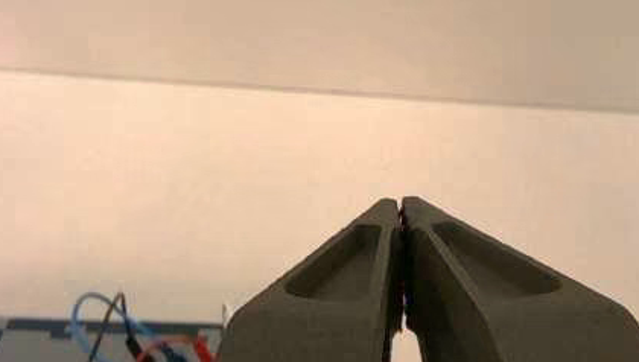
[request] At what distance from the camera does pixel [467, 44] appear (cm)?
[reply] 64.7
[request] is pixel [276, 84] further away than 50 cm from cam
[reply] yes
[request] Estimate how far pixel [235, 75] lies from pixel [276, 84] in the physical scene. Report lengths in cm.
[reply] 5.1
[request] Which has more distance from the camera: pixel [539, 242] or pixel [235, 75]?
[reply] pixel [235, 75]
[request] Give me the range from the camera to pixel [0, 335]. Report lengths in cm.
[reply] 48.4
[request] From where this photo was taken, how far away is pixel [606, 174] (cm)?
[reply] 59.5
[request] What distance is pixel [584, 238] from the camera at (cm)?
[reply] 55.3
